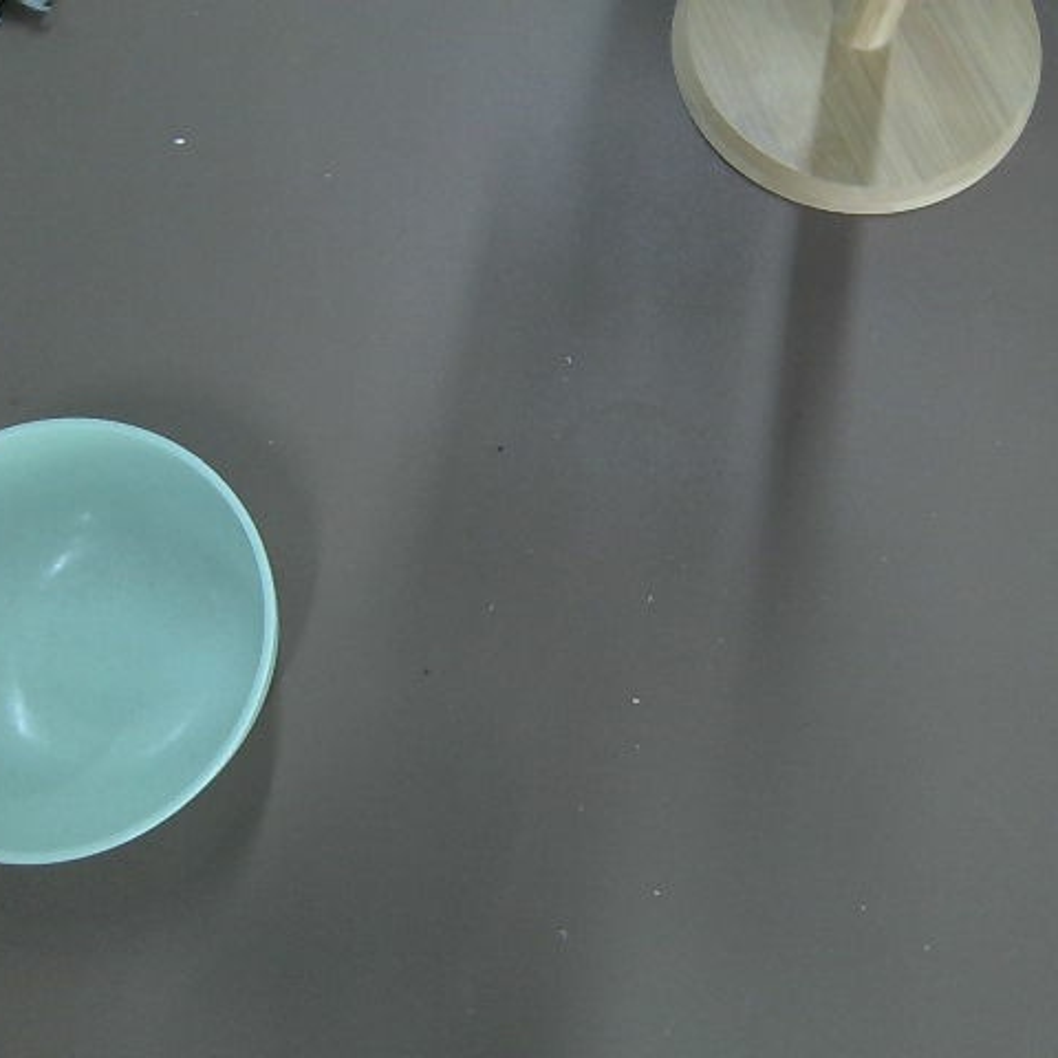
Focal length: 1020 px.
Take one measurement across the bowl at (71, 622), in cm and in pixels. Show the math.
Actual span ≈ 13.5 cm
Opposite edges: (70, 419), (70, 858)
Span in pixels = 858 - 419 = 439 px
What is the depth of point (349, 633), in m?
0.37
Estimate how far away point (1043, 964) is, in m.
0.34
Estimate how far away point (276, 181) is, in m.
0.41
